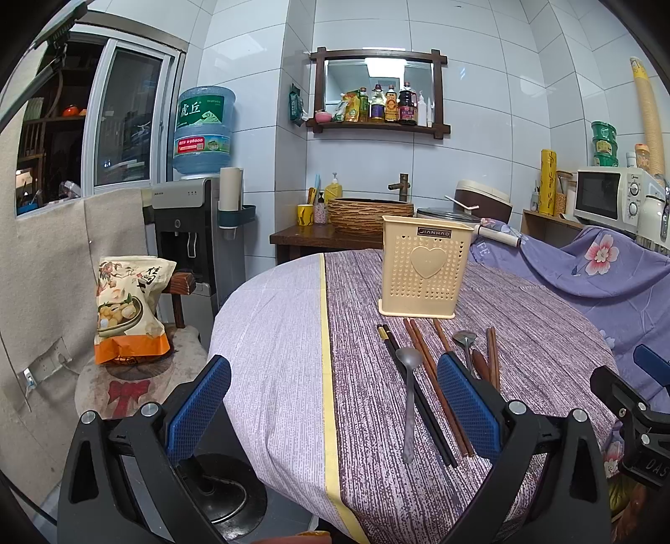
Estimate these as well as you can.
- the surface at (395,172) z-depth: 127 cm.
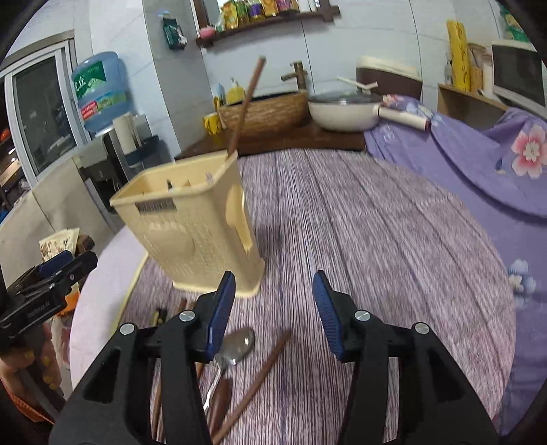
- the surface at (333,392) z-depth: 14 cm.
